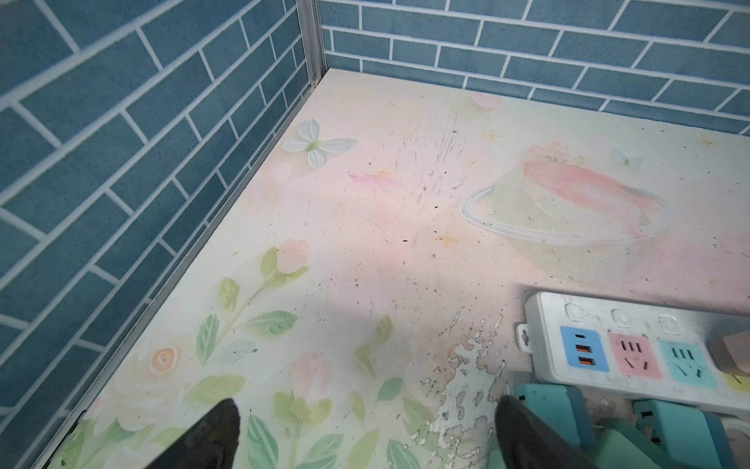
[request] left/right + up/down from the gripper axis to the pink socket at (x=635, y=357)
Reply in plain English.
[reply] You'd move 24.5 centimetres to the right and 9.2 centimetres down.
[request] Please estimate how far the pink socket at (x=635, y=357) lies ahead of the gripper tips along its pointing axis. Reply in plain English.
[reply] 10.8 centimetres along the approach axis.
